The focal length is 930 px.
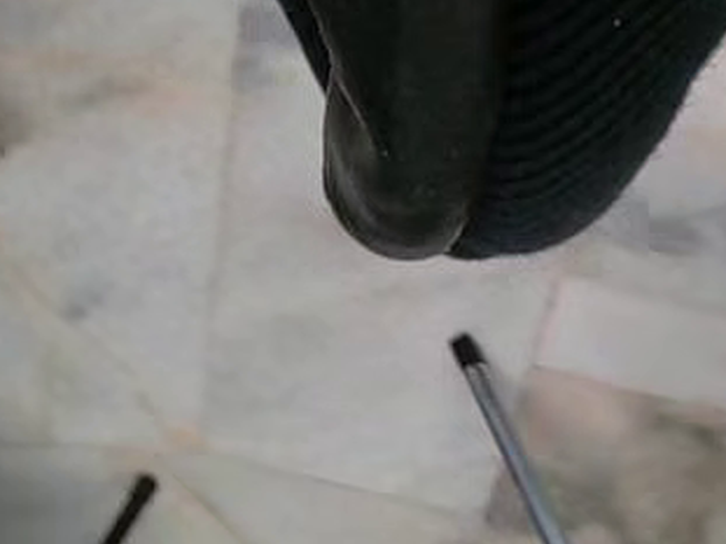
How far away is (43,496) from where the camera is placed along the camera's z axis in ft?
3.307

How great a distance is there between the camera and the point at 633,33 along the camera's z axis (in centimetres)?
6.0

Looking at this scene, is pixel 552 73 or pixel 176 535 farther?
pixel 176 535

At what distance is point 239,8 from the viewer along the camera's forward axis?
0.735 m

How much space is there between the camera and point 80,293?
87.9 centimetres

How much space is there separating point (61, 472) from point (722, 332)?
693 mm

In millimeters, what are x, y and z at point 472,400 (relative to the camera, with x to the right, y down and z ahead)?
(114, 133, 964)

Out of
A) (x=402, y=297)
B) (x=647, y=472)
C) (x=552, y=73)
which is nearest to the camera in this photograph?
(x=552, y=73)

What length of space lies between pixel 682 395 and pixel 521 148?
3.204 feet

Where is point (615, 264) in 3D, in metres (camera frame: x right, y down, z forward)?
(0.241, -0.006, 0.875)

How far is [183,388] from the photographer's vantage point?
94.0 centimetres

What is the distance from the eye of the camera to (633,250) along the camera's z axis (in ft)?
2.847

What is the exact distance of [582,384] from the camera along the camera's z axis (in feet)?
3.142

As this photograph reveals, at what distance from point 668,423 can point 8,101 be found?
725mm

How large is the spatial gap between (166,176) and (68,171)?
80 mm

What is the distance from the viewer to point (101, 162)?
80.6cm

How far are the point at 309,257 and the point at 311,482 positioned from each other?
284 mm

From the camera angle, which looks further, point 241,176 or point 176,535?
point 176,535

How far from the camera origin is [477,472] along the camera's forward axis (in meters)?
1.027

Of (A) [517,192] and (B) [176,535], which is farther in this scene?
(B) [176,535]

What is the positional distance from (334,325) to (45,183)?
0.938 feet

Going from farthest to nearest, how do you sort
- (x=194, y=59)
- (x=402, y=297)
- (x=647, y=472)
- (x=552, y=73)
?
1. (x=647, y=472)
2. (x=402, y=297)
3. (x=194, y=59)
4. (x=552, y=73)

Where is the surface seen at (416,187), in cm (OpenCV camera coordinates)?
(0.4, -0.6, 7.2)
